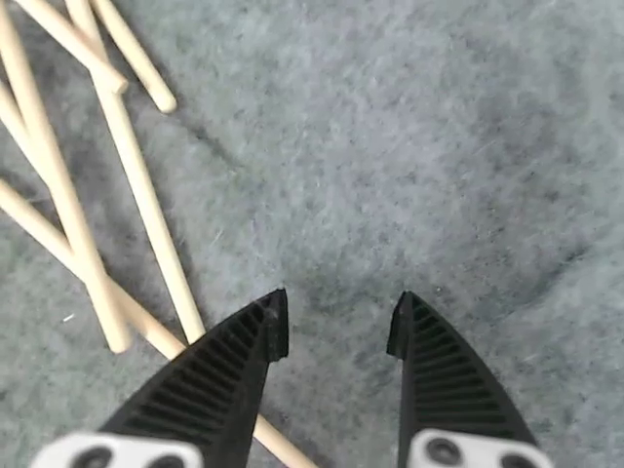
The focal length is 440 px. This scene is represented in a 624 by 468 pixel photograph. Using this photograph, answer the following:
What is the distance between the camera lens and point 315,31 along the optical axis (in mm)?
142

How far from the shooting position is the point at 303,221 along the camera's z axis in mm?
143

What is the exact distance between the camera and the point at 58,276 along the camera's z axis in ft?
0.43

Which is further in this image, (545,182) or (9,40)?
(545,182)

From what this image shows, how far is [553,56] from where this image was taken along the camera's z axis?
0.505ft

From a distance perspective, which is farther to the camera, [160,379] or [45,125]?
[45,125]

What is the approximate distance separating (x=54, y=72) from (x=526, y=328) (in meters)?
0.17

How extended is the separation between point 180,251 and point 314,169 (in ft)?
0.16

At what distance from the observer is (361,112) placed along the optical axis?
0.14 m

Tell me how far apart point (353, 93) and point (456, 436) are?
10.7 centimetres

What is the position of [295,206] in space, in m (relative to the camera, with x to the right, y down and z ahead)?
(-0.008, -0.009, 0.142)

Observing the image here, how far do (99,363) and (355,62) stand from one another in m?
0.12

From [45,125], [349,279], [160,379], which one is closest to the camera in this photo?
[160,379]

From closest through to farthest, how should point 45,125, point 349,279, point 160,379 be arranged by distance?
1. point 160,379
2. point 45,125
3. point 349,279

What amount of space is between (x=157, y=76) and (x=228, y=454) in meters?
0.11

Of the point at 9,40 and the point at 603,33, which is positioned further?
the point at 603,33

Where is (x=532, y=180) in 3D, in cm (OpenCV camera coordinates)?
(7.4, -1.9, 15.5)

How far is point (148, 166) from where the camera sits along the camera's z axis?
0.443 feet

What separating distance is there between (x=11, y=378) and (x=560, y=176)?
0.19m

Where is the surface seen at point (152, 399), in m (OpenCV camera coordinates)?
(-0.033, 0.032, 0.085)

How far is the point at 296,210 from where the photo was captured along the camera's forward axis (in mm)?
142

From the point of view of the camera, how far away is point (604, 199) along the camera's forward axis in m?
0.16

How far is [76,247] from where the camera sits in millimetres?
120
